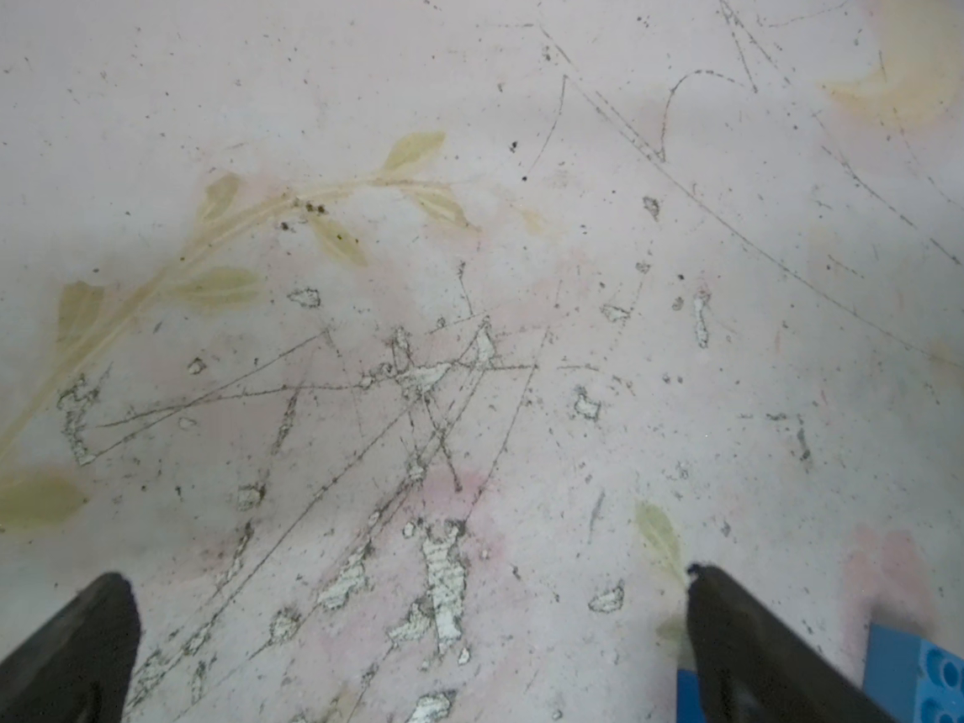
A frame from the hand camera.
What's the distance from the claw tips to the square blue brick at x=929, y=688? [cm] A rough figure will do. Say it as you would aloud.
twenty-three centimetres
